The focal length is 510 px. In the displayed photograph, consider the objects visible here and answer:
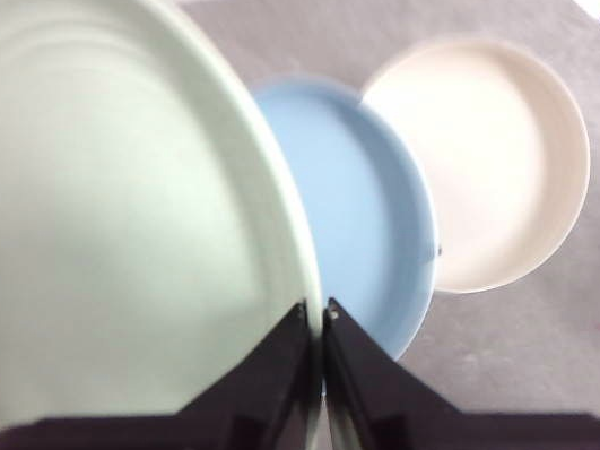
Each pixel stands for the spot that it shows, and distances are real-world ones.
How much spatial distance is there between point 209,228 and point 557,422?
12.0 centimetres

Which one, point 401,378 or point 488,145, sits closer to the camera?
point 401,378

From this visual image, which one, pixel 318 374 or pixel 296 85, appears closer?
pixel 318 374

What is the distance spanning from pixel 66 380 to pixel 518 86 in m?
0.365

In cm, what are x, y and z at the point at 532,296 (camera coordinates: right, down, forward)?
(23.1, 7.1, 50.6)

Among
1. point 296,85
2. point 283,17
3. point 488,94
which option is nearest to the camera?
point 296,85

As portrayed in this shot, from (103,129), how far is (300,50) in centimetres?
47.5

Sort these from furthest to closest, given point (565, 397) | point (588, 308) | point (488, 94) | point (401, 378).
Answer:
1. point (588, 308)
2. point (565, 397)
3. point (488, 94)
4. point (401, 378)

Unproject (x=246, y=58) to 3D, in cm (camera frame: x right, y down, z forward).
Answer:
(-5.9, -18.6, 57.2)

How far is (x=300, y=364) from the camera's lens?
102mm

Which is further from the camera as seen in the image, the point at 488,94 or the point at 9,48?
the point at 488,94

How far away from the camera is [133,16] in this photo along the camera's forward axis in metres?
0.142

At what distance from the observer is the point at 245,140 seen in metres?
0.143

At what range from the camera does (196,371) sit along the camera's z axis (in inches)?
6.78

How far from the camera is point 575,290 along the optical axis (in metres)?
0.524

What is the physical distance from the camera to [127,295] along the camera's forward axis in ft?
0.580

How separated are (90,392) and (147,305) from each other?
1.75 inches

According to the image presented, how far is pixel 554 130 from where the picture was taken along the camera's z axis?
0.379 metres

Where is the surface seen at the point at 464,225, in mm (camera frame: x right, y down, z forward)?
(140, 0, 431)

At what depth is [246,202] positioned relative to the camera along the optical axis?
0.153m

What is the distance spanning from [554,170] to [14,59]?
0.357m

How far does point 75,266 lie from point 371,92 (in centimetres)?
32.8

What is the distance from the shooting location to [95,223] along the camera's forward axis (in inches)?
6.85
